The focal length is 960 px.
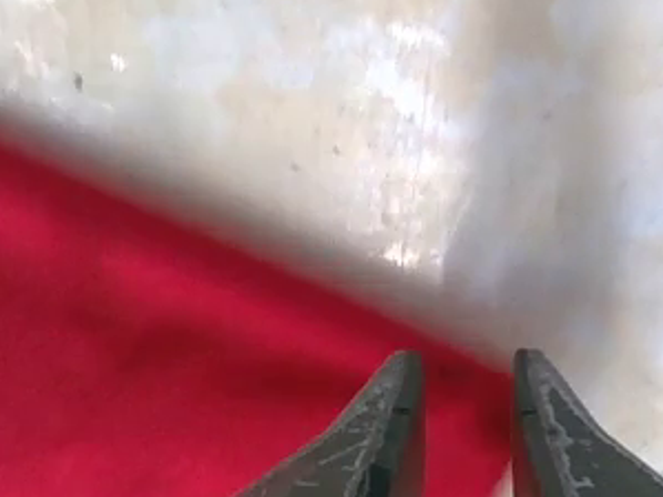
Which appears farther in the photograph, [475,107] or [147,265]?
[147,265]

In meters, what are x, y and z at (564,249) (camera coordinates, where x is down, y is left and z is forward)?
(0.000, -0.039, 0.158)

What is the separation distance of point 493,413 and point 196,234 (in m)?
0.061

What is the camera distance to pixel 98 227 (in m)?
0.178

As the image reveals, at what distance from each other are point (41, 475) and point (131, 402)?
0.026m

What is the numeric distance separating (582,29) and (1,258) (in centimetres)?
11.1

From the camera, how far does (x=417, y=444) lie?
0.111 meters

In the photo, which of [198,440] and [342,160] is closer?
[342,160]

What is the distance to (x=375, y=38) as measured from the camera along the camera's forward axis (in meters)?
0.155

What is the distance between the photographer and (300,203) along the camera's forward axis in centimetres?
16.8

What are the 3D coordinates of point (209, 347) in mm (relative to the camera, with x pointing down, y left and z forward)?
(18, 21, 181)

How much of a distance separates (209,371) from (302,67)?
6.0 cm

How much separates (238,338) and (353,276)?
0.98 inches

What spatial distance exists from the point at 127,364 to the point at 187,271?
0.079 ft

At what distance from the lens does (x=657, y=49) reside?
0.472ft

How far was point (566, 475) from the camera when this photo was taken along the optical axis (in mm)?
91

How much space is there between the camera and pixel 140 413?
19.1 cm

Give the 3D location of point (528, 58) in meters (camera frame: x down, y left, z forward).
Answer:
(-0.030, -0.031, 0.150)

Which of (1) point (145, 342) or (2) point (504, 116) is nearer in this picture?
(2) point (504, 116)

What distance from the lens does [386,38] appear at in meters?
0.155

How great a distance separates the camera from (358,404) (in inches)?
4.67
